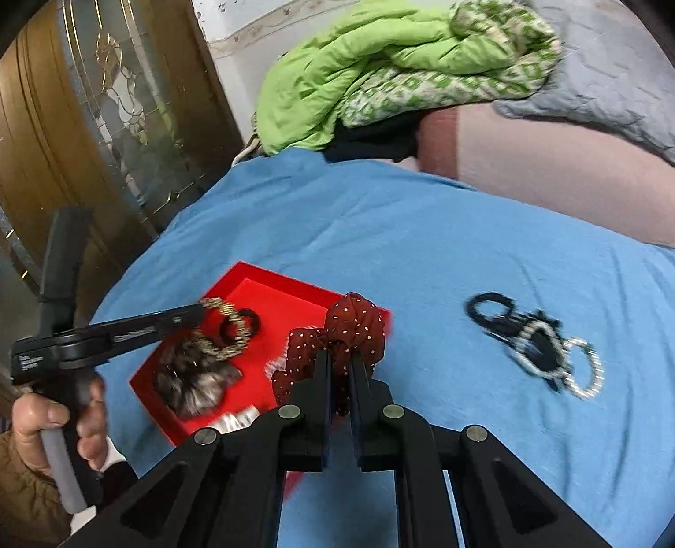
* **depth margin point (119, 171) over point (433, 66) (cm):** 27.3
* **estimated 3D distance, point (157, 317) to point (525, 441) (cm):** 31.3
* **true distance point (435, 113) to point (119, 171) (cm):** 99.7
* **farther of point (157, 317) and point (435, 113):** point (435, 113)
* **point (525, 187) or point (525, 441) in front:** point (525, 441)
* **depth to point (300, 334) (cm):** 13.1
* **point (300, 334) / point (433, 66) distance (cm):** 56.9
